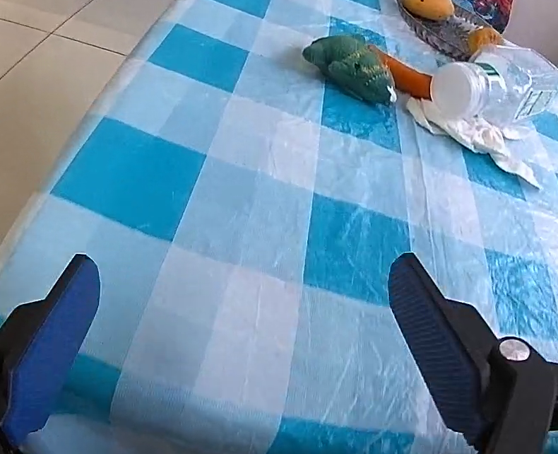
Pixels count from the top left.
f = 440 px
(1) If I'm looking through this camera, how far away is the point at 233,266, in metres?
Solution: About 0.17 m from the camera.
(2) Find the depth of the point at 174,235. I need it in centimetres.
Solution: Looks like 17 cm.
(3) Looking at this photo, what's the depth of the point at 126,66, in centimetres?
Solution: Estimated at 22 cm.
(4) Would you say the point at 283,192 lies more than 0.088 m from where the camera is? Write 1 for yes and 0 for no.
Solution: 1
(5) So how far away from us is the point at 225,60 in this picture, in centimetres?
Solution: 26 cm.
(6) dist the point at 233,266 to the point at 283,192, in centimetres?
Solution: The distance is about 5 cm.
